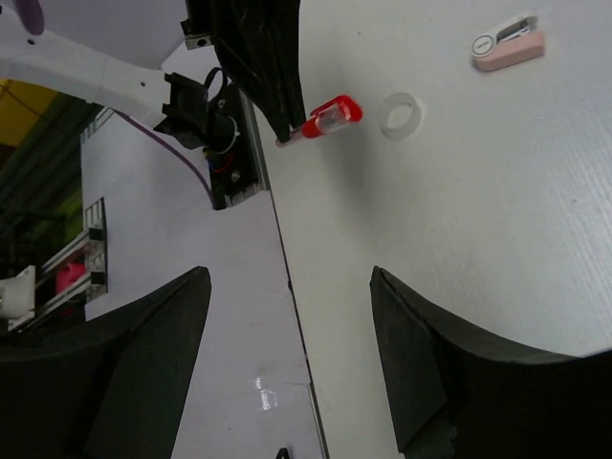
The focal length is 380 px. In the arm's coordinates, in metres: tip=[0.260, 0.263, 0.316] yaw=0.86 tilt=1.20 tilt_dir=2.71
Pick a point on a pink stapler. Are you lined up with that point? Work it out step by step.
Pink stapler: at (514, 42)
Going straight down, the gripper lands at: (467, 303)
Error right in the image: about 0.076 m
Error up in the image: about 0.260 m
Image right, in the arm's axes = (cos(yaw), sin(yaw)) = (cos(0.86), sin(0.86)) = (0.652, 0.758)
Image up, in the arm's axes = (-sin(yaw), cos(yaw)) = (-0.758, 0.652)
Move = error right * image right + error up * image up = 0.076 * (0.652, 0.758) + 0.260 * (-0.758, 0.652) = (-0.148, 0.227) m
Goal = tip + move = (0.260, 0.263) + (-0.148, 0.227) = (0.112, 0.490) m
Length of the move = sqrt((-0.148)^2 + 0.227^2) = 0.271 m
Lined up (within 0.02 m)? 0.271 >= 0.02, so no
